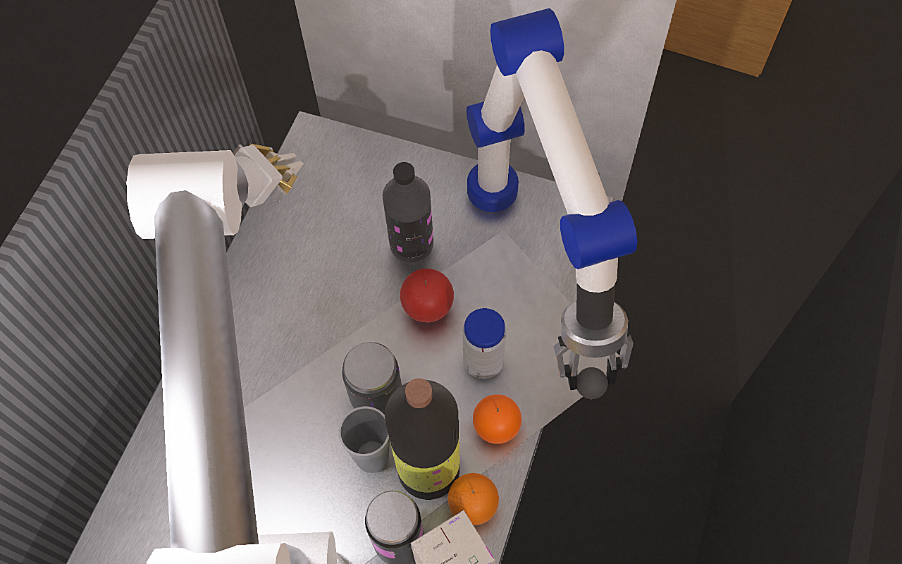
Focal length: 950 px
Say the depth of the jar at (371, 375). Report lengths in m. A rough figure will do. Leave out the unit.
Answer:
1.3
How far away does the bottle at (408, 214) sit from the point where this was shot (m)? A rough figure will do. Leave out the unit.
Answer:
1.4
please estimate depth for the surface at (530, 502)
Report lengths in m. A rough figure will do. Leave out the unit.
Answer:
2.0
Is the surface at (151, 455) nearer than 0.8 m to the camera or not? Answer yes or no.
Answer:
No.
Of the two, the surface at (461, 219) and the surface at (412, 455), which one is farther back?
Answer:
surface at (461, 219)
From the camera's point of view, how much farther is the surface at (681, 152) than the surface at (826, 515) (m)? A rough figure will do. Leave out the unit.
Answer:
1.3
